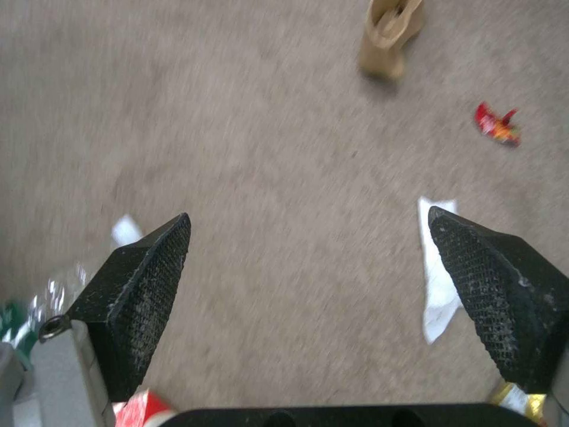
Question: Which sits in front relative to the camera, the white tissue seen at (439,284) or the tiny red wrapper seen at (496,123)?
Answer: white tissue

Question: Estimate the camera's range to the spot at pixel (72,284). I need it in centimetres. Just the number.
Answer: 27.2

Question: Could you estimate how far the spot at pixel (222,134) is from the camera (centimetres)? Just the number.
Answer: 33.3

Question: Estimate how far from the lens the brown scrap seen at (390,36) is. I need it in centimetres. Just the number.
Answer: 33.6

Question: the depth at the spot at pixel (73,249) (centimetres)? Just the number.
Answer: 27.9

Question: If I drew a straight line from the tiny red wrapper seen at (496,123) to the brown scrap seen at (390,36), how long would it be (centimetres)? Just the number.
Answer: 18.9

